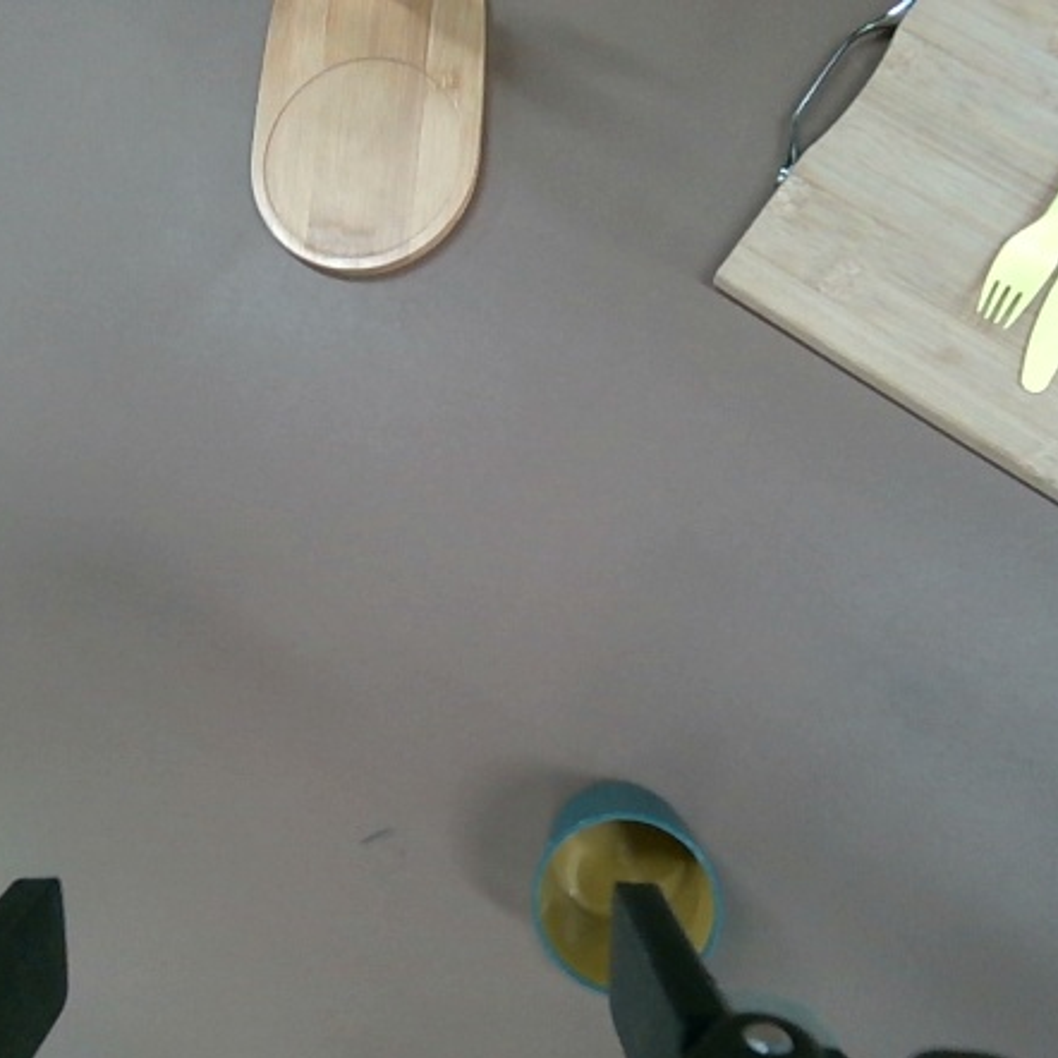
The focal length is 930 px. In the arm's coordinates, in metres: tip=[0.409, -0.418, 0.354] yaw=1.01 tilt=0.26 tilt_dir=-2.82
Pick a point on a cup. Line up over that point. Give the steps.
Cup: pixel (618, 831)
Spot straight below the gripper: (508, 741)
Error right in the image ≈ 0.058 m
Error up in the image ≈ -0.047 m
Image right, in the arm's axes = (cos(yaw), sin(yaw)) = (cos(1.01), sin(1.01)) = (0.532, 0.847)
Image up, in the arm's axes = (-sin(yaw), cos(yaw)) = (-0.847, 0.532)
Move = error right × image right + error up × image up = 0.058 × (0.532, 0.847) + (-0.047) × (-0.847, 0.532) = (0.071, 0.024) m
New position = tip + move = (0.409, -0.418) + (0.071, 0.024) = (0.480, -0.394) m
Length of the move = √(0.071² + 0.024²) = 0.075 m
Already lined up (within 0.02 m)? 0.075 ≥ 0.02, so no
